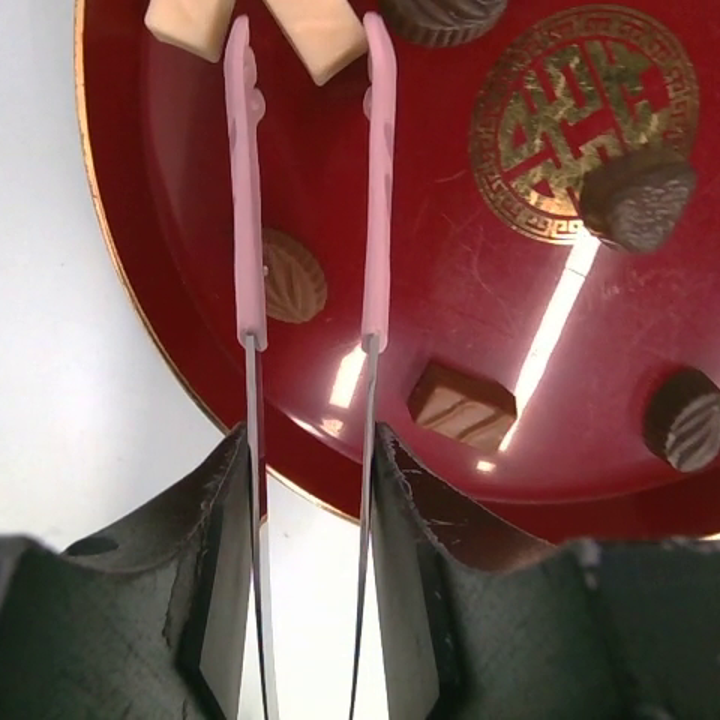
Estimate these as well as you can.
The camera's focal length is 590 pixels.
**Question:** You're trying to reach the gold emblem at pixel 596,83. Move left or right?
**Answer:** Pretty sure it's right.

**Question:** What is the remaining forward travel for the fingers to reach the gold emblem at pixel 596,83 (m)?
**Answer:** Close to 0.096 m.

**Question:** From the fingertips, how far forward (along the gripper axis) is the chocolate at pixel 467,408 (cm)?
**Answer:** Looks like 3.6 cm.

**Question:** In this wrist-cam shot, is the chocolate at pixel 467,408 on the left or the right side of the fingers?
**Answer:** For the chocolate at pixel 467,408, it's right.

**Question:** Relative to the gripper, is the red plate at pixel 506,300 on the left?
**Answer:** nope

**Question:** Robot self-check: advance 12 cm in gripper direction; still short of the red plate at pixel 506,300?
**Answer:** nope

